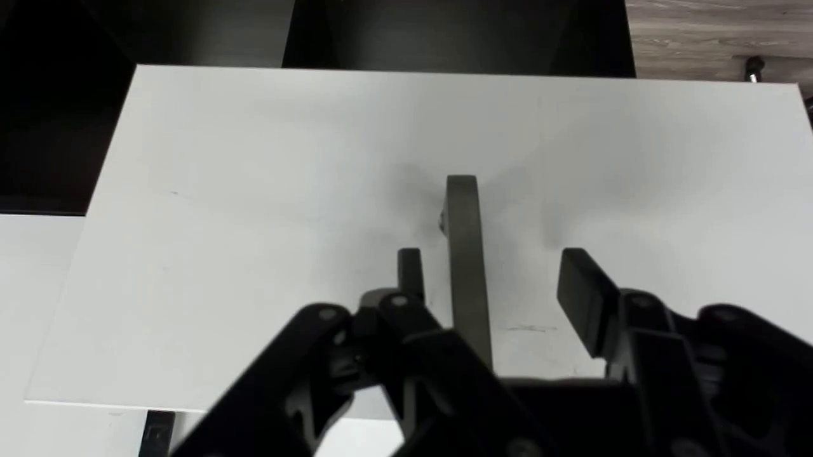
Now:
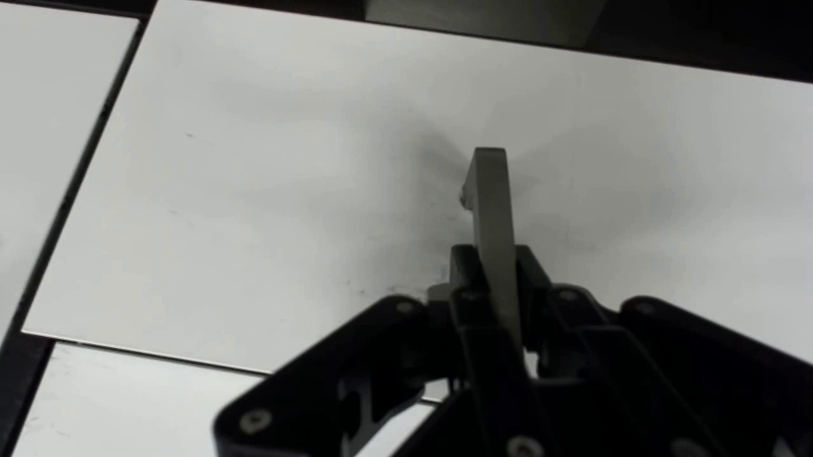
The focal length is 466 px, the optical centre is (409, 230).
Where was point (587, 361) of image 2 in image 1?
on the gripper
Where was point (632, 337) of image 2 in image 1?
on the gripper
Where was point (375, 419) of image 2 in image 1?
on the gripper
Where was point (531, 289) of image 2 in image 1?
on the gripper
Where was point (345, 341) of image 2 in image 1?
on the gripper
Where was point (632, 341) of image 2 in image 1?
on the gripper
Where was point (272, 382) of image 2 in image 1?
on the gripper
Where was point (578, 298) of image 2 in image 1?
on the gripper
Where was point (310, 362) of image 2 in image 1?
on the gripper
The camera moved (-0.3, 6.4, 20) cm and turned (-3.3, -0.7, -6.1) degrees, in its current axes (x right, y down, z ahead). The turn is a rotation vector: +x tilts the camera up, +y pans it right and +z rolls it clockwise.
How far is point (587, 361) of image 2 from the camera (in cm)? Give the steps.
Same point in image 1: it moves with the camera, so can't triangulate
Depth by eye ~ 9.7 cm
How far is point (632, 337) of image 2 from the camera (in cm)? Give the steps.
Same point in image 1: it moves with the camera, so can't triangulate
Depth by eye ~ 10.2 cm
